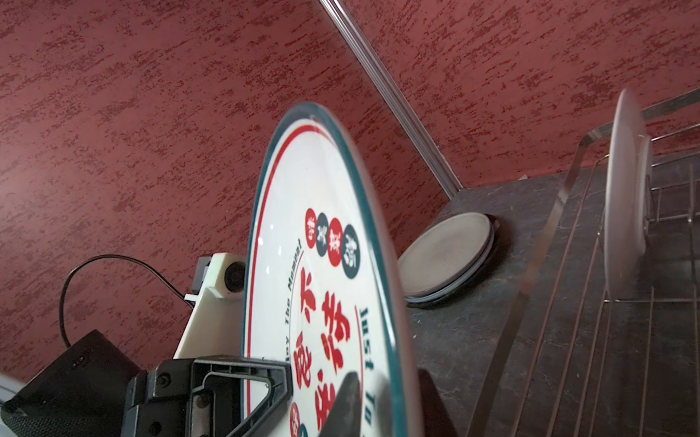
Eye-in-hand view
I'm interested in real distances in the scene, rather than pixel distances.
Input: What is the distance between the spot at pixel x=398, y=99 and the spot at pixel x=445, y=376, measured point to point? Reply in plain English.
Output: Approximately 64.8 cm.
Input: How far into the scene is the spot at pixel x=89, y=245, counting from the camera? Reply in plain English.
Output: I'd estimate 64.9 cm.
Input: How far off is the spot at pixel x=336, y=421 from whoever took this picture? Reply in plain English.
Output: Maybe 7.6 cm.
